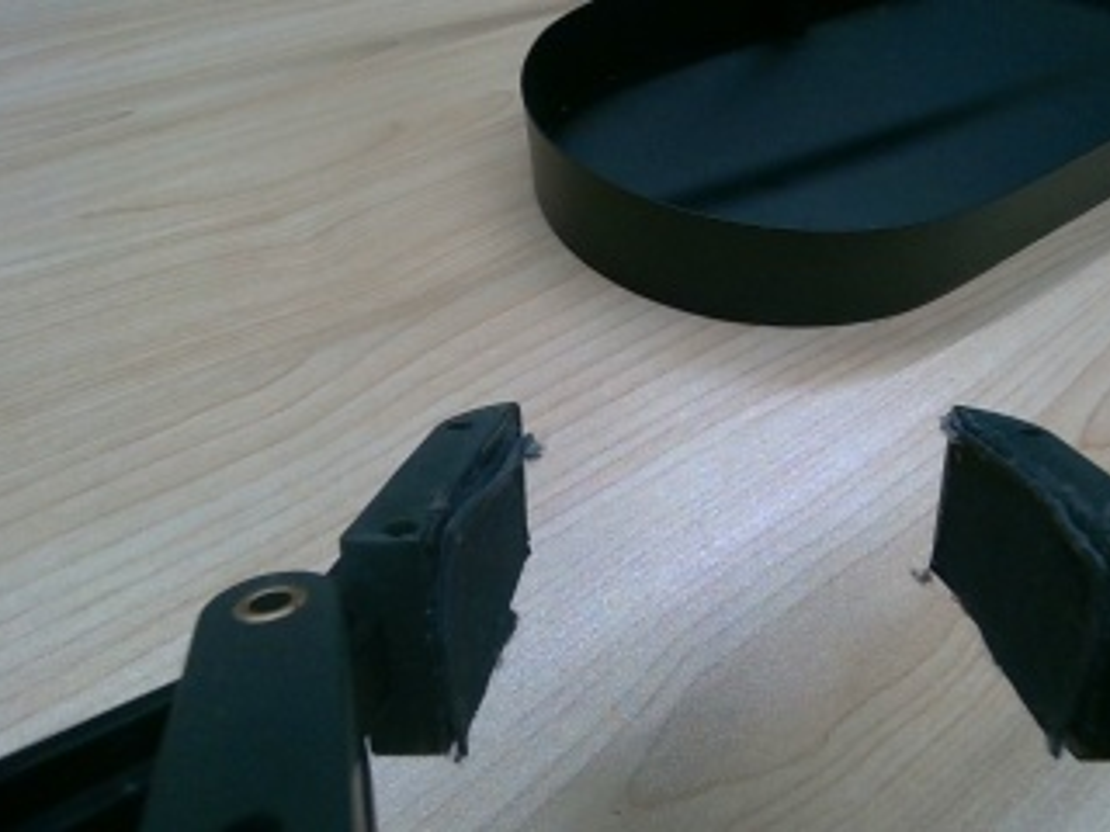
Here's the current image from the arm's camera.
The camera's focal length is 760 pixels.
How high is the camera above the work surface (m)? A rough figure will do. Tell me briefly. The lens's height over the work surface is 0.14 m.
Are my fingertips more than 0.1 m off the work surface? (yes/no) No
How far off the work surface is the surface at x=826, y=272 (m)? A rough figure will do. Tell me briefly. Relative to the work surface, the height of the surface at x=826, y=272 is 0.02 m.
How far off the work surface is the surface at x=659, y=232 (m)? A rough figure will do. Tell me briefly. The surface at x=659, y=232 is 0.02 m above the work surface.
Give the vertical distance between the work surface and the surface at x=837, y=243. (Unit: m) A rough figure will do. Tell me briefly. The surface at x=837, y=243 is 0.03 m above the work surface.
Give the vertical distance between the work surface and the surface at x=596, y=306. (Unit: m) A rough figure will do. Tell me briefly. Measured up from the work surface, the surface at x=596, y=306 is at 0.00 m.
